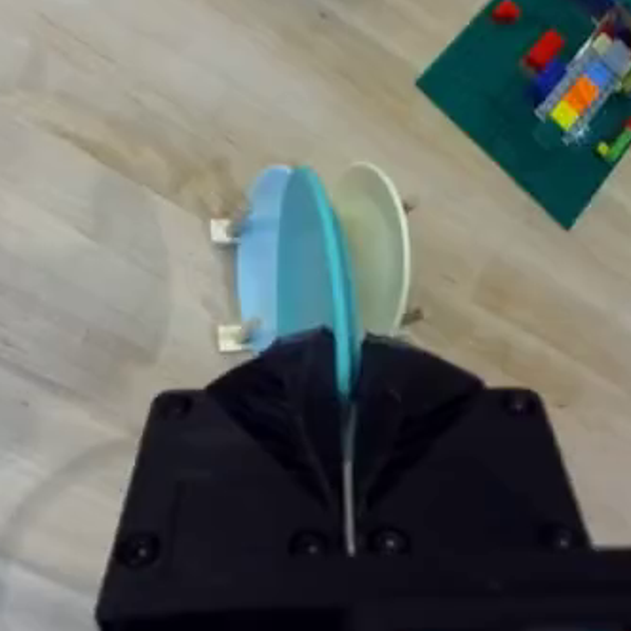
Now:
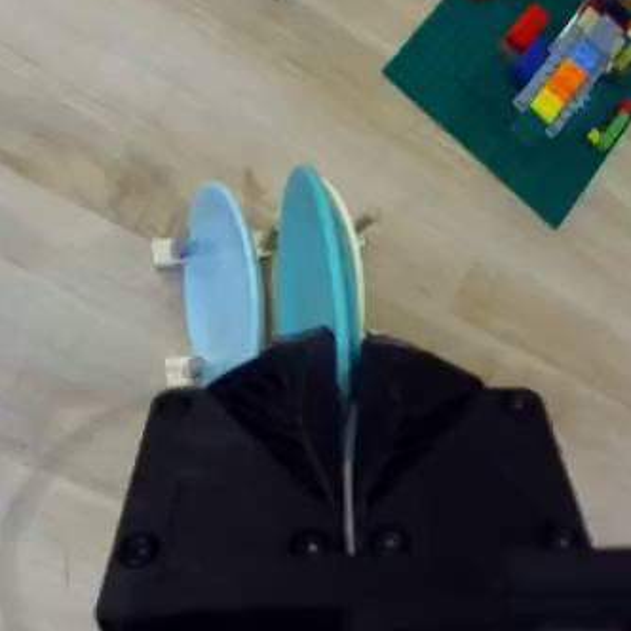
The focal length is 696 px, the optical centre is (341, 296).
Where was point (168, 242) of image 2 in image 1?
[224, 223]
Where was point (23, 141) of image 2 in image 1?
[98, 128]
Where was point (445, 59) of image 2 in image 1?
[471, 74]
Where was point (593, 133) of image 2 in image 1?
[602, 146]
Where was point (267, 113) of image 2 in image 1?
[312, 113]
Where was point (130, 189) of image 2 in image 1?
[190, 176]
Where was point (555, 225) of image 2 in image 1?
[567, 226]
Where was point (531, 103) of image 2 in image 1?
[550, 113]
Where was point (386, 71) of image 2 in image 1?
[419, 83]
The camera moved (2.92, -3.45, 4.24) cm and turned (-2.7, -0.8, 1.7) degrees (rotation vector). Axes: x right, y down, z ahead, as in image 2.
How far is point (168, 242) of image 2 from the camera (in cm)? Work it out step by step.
Match in image 1: (224, 223)
Lens distortion: small
With the camera's turn undone = (224, 223) rotated by (2.7, 0.8, -1.7) degrees = (231, 193)
Shift in x = 231 - 168 = 63 px
Pixels from centre = 231 - 341 = -110 px
Depth = (focal length * move right - pixels from centre * move ahead) / shift = (696 * 2.92 - (-110) * 4.24) / 63 = (2032.32 - (-466.4)) / 63 = 2498.72 / 63 = 39.7 cm
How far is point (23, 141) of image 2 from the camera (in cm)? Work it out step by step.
Match in image 1: (98, 128)
Lens distortion: small
With the camera's turn undone = (98, 128) rotated by (2.7, 0.8, -1.7) degrees = (101, 101)
Shift in x = 101 - 23 = 78 px
Pixels from centre = 101 - 341 = -240 px
Depth = (focal length * move right - pixels from centre * move ahead) / shift = (696 * 2.92 - (-240) * 4.24) / 78 = (2032.32 - (-1017.6)) / 78 = 3049.92 / 78 = 39.1 cm
